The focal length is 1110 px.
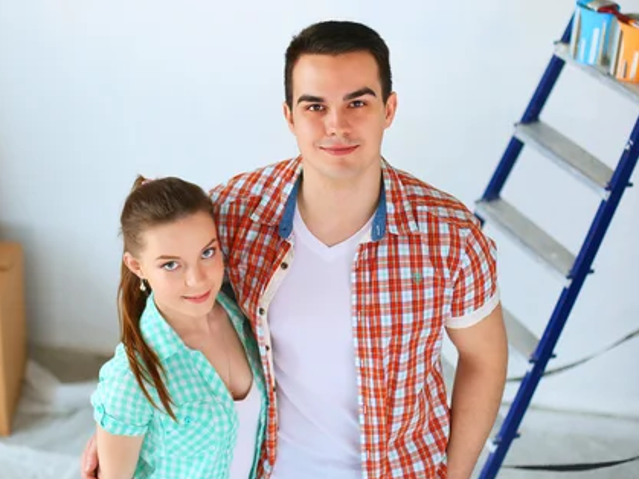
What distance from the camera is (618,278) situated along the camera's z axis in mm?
3123

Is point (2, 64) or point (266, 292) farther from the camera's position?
point (2, 64)

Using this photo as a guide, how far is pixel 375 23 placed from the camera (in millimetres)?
2864

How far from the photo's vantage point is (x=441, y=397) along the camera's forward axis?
1977 millimetres

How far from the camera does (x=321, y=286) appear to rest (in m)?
1.82

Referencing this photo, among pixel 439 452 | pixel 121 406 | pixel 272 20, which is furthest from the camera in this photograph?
pixel 272 20

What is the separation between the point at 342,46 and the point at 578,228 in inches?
58.0

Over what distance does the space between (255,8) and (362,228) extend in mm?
1243

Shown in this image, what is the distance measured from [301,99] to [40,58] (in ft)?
4.88

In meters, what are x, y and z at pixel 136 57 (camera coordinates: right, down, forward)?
(-0.50, -0.50, 3.01)

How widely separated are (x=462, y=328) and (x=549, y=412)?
1542 millimetres

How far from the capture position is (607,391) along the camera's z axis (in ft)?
10.8

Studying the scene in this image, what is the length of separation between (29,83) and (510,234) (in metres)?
1.42

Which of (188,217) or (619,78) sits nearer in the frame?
(188,217)

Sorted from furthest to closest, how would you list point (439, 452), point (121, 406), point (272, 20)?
point (272, 20), point (439, 452), point (121, 406)

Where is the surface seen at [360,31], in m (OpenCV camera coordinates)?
(0.07, -0.33, 1.78)

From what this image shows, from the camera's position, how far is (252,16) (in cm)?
291

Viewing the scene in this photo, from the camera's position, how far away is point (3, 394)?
3.07 meters

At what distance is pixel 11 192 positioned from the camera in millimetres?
3238

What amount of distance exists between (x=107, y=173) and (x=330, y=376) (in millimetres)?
1515

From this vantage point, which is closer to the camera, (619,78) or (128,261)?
(128,261)

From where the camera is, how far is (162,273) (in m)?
1.71

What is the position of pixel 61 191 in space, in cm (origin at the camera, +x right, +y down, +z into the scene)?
(-75, -14, 322)
